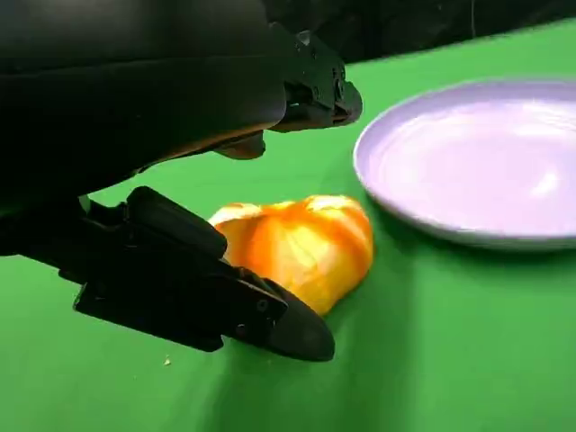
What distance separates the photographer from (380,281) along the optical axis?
20.3 centimetres

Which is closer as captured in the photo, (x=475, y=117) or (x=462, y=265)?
(x=462, y=265)

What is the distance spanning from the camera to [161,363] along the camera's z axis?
19.3 cm

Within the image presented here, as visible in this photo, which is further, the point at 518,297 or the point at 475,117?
the point at 475,117

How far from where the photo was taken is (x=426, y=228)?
20.7cm

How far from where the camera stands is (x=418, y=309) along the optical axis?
184 mm

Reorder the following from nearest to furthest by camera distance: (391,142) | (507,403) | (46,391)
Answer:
1. (507,403)
2. (46,391)
3. (391,142)

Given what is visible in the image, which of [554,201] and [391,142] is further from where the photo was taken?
[391,142]

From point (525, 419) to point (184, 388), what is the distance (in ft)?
0.49

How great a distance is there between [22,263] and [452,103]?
0.42 metres

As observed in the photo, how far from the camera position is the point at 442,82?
0.45 m

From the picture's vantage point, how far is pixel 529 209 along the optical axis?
0.21m

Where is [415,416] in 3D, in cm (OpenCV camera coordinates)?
(4.9, 8.1, 14.2)

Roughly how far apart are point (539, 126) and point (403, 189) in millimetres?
129

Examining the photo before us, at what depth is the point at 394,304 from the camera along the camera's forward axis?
18.8 cm

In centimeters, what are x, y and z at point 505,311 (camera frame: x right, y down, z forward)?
(10.3, 4.6, 17.0)

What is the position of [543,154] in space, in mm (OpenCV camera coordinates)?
(182, -46, 256)

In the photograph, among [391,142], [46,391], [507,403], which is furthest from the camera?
[391,142]

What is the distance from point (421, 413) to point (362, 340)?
0.139 feet

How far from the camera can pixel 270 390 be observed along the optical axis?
0.17 m

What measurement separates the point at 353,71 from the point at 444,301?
47.4cm

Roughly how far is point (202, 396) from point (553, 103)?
0.34m

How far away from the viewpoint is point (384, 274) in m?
0.21
